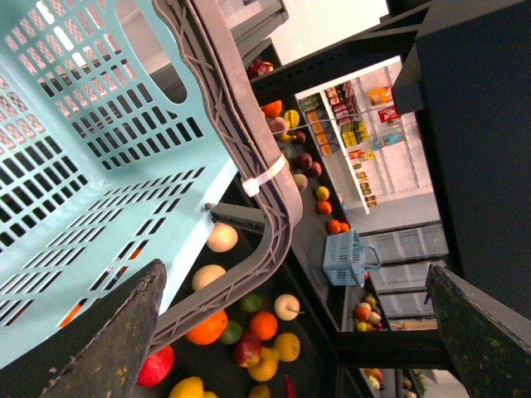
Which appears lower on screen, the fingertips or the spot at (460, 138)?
the fingertips
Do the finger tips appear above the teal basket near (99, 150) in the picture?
no
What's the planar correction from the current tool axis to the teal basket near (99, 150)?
21.7 cm left and 8.2 cm down
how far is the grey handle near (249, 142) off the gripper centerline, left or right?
1.7 cm left
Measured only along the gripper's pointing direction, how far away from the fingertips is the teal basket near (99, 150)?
31.5 cm
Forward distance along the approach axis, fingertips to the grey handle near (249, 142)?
8.8 cm
